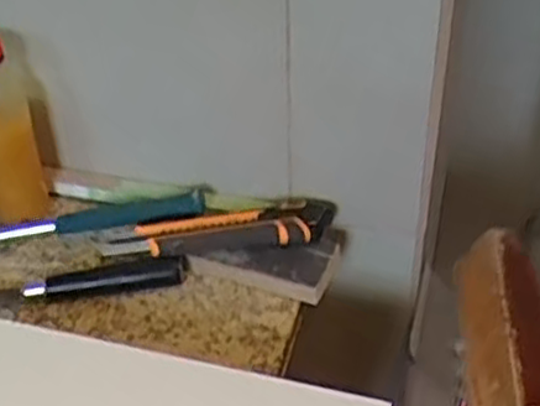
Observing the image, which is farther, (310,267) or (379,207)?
(379,207)

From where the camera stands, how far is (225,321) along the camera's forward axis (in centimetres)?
68.8

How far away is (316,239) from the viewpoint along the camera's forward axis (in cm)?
72.0

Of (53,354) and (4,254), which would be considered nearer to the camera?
(53,354)

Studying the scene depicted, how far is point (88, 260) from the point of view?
73.5 cm

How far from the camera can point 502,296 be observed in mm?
435

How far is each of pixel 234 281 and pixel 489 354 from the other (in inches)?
12.55

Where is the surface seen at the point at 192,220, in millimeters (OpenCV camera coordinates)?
(-67, 15, 729)

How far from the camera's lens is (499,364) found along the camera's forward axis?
422 millimetres

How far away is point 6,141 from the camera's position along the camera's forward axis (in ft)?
2.46

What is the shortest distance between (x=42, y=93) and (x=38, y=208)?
110 millimetres

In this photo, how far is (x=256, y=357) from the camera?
656 millimetres

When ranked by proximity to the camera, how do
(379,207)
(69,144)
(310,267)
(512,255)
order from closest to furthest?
(512,255) → (310,267) → (69,144) → (379,207)

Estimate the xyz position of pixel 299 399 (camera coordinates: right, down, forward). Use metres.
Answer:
(0.021, 0.135, 0.576)

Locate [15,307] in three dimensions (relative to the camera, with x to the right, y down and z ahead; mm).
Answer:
(-208, 85, 702)

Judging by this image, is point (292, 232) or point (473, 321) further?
point (292, 232)

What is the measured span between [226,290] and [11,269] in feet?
0.63

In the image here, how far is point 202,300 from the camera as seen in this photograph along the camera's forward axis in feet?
2.32

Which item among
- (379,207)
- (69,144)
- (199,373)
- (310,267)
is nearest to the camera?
(199,373)

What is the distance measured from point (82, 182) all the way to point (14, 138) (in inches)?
3.27

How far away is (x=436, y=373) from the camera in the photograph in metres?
0.86

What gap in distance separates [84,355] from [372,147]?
1.566ft

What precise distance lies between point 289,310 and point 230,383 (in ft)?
0.37
